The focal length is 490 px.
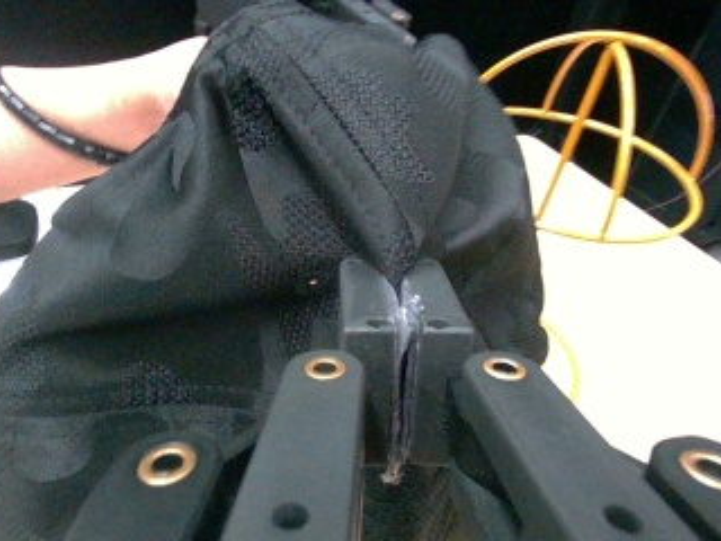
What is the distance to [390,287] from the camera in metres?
0.101

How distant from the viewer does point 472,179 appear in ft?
0.487

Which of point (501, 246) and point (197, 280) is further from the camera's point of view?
point (501, 246)

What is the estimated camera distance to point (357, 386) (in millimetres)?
70

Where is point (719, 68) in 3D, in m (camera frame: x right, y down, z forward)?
(0.974, -0.549, 1.370)

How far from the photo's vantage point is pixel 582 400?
15.80 inches

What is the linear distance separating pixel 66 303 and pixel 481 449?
9.8cm

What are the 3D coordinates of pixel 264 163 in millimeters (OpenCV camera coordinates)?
(-23, -26, 117)

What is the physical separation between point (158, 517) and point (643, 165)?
1.910m

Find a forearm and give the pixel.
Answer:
(5, 125)

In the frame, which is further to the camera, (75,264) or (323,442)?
(75,264)

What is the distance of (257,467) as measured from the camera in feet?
0.177

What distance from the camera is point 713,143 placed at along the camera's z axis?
4.780 feet

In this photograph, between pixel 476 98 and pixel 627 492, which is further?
pixel 476 98

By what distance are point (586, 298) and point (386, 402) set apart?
47.5cm

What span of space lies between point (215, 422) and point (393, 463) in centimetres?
5.3

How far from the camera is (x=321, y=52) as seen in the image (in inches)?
4.68

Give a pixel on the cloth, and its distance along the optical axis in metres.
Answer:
(233, 294), 0.116 metres

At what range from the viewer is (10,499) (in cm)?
11.2
